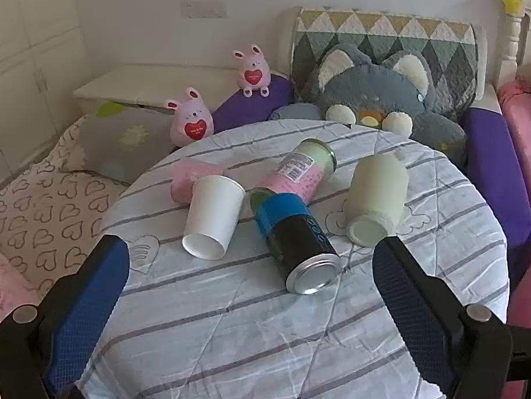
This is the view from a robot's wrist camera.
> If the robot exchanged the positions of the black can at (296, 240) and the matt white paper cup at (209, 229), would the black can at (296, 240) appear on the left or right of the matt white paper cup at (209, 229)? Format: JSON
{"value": "left"}
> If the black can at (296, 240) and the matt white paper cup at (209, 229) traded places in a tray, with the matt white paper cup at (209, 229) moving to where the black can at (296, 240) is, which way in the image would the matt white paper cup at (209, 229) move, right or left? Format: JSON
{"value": "right"}
